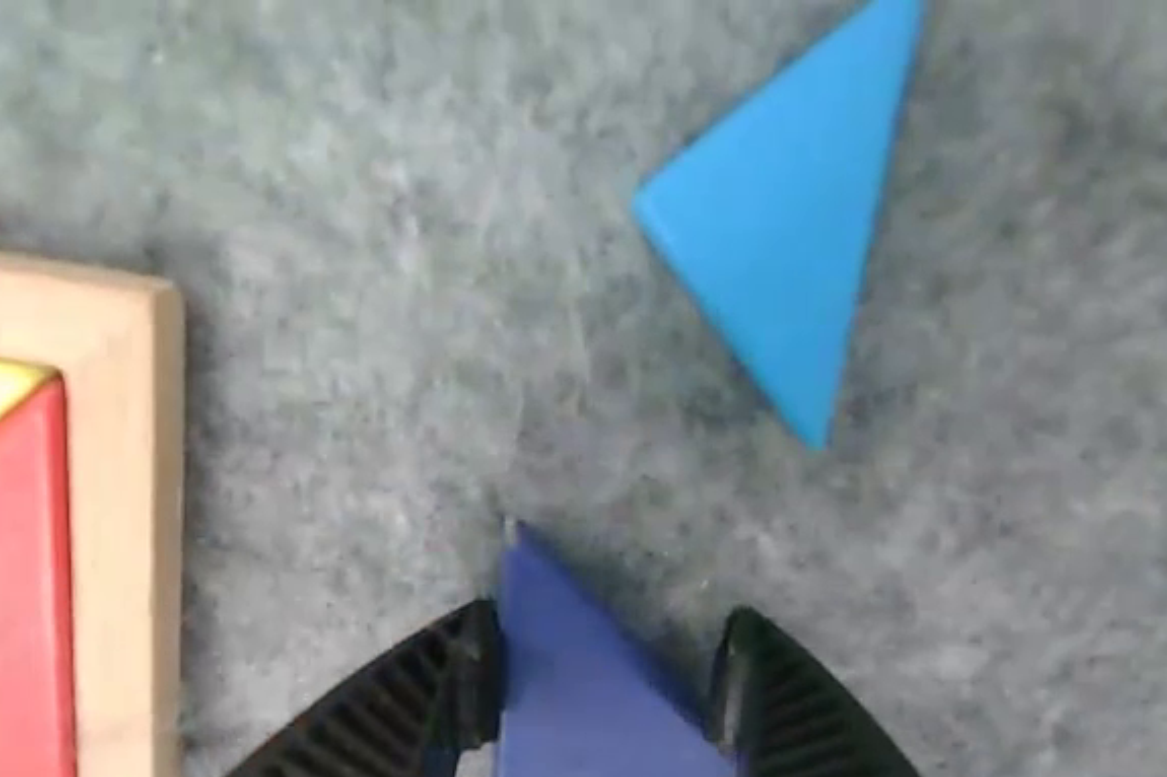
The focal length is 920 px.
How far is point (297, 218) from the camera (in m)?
0.101
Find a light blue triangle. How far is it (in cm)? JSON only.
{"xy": [788, 226], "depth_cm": 9.3}
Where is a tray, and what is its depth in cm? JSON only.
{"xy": [124, 571], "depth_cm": 10.9}
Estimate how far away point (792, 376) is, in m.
0.098
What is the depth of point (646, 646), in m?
0.119
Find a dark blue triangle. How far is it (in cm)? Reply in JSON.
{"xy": [585, 761], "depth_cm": 11.8}
